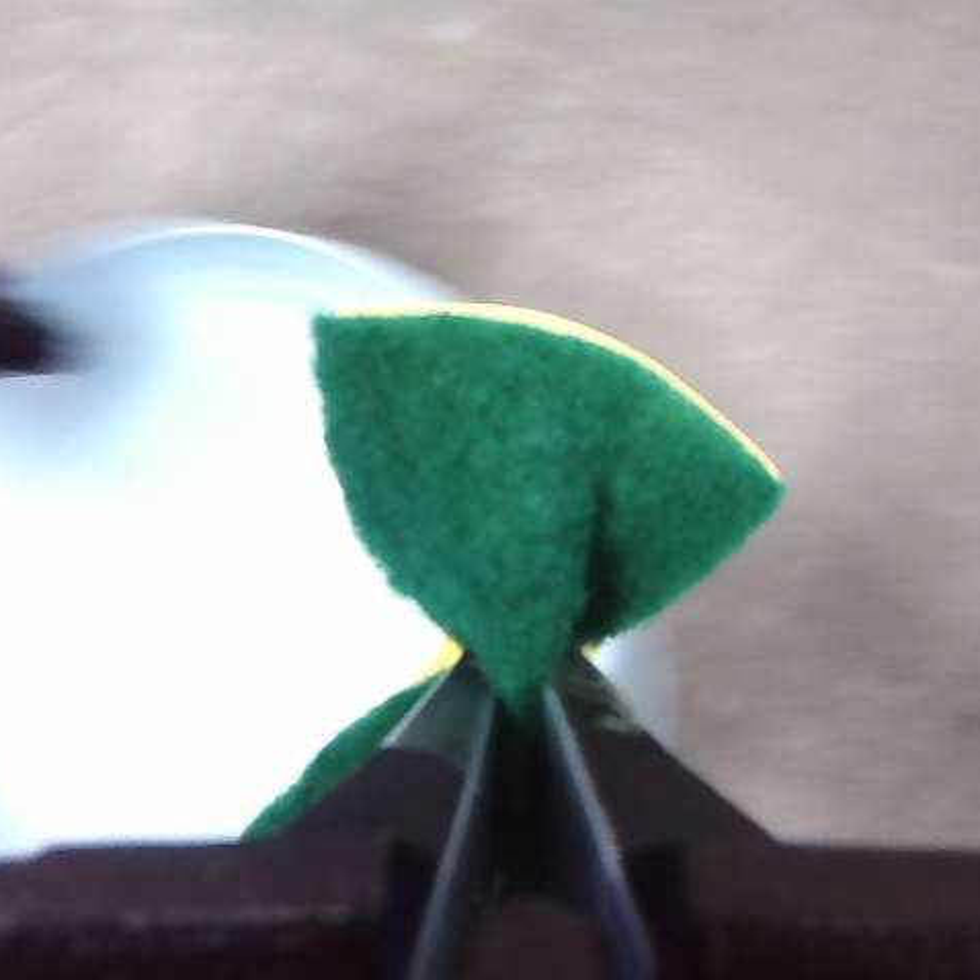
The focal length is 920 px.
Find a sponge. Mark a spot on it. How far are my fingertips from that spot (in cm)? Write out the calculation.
Where the fingertips would meet: at (517, 663), depth ~ 13.4 cm
Sponge: at (523, 478), depth ~ 11.8 cm
Ahead = object depth - fingertip depth = 11.8 - 13.4 = -1.6 cm
Right of the fingertips ~ 0.1 cm
Down from the fingertips ~ -2.7 cm
Straight-line distance = sqrt(ahead**2 + right**2 + down**2) = sqrt((-1.6)**2 + 0.1**2 + (-2.7)**2) = 3.1 cm
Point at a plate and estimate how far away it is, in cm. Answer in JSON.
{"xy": [111, 591], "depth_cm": 27.2}
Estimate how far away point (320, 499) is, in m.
0.289
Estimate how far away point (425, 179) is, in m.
0.389
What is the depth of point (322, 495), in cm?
28.9
